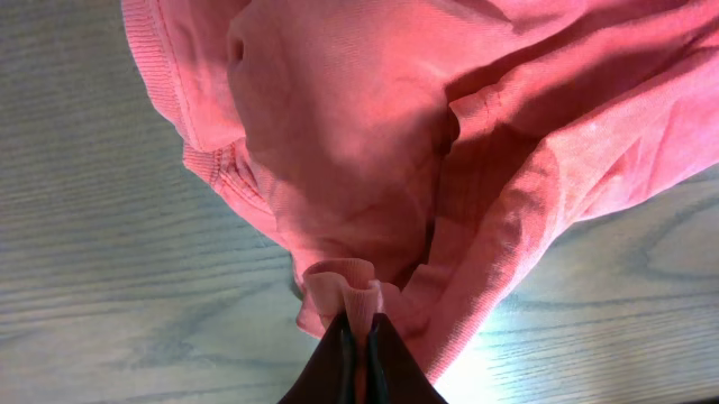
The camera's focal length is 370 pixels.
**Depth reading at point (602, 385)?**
Approx. 276mm

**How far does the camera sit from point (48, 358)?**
Approx. 225mm

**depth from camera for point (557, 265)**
Approx. 227mm

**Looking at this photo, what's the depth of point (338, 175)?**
Approx. 148mm

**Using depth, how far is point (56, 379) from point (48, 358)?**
Approx. 18mm

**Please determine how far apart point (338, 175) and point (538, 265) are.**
Approx. 151mm

